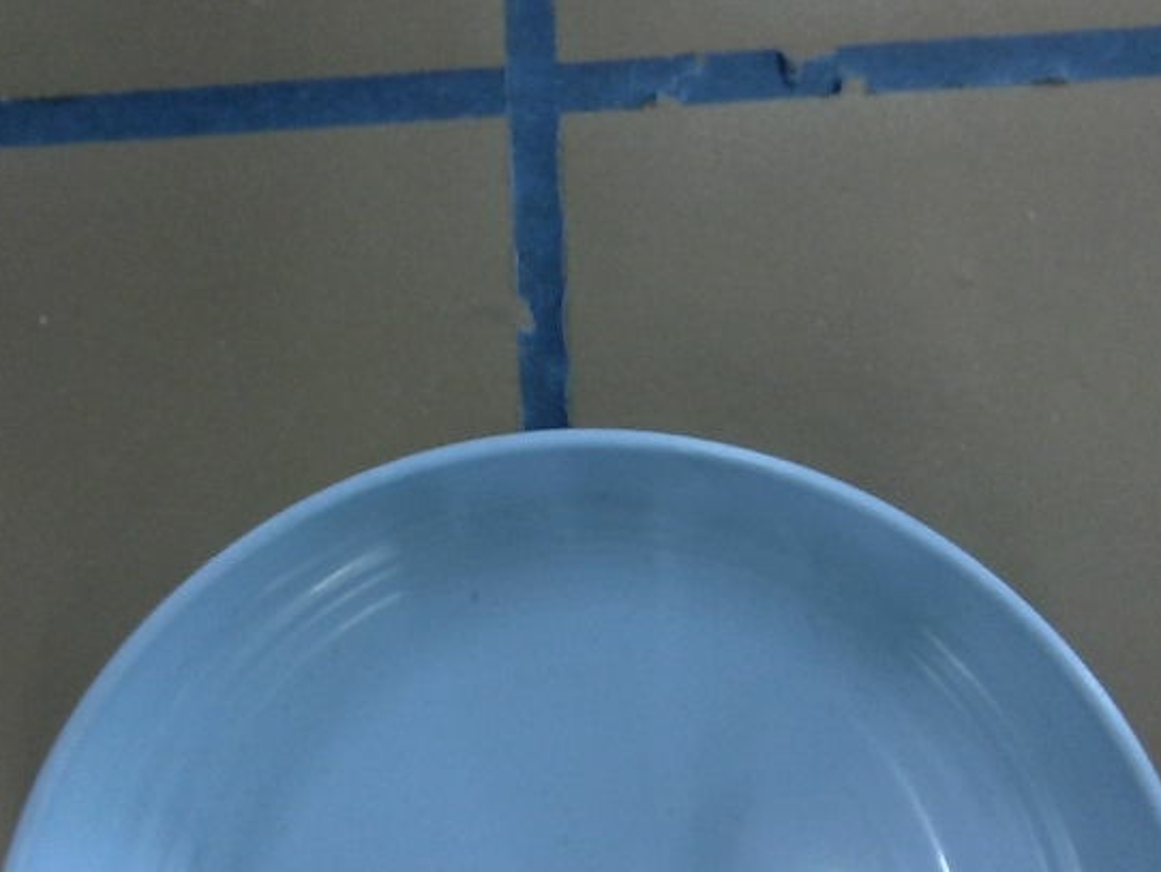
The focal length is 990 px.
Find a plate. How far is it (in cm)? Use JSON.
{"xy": [566, 699], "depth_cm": 18.2}
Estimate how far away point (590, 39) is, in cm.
18.9
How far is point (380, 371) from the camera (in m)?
0.189
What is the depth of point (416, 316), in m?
0.189
